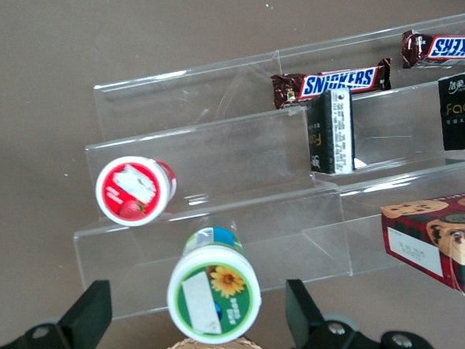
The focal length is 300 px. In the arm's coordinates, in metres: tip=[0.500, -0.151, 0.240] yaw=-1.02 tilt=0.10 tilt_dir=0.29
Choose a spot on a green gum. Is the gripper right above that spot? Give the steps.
Green gum: pixel (215, 289)
Going straight down, the gripper lands at: (200, 272)
Gap right in the image ≈ 0.008 m
Gap up in the image ≈ -0.010 m
Image right, in the arm's axes = (cos(yaw), sin(yaw)) = (cos(-1.02), sin(-1.02)) = (0.523, -0.852)
Image up, in the arm's axes = (-sin(yaw), cos(yaw)) = (0.852, 0.523)
Move = gap right × image right + gap up × image up = 0.008 × (0.523, -0.852) + (-0.010) × (0.852, 0.523) = (-0.004, -0.012) m
New position = tip + move = (0.500, -0.151) + (-0.004, -0.012) = (0.496, -0.163) m
Distance to move = √((-0.004)² + (-0.012)²) = 0.013 m
Lined up (within 0.02 m)? 0.013 < 0.02, so yes
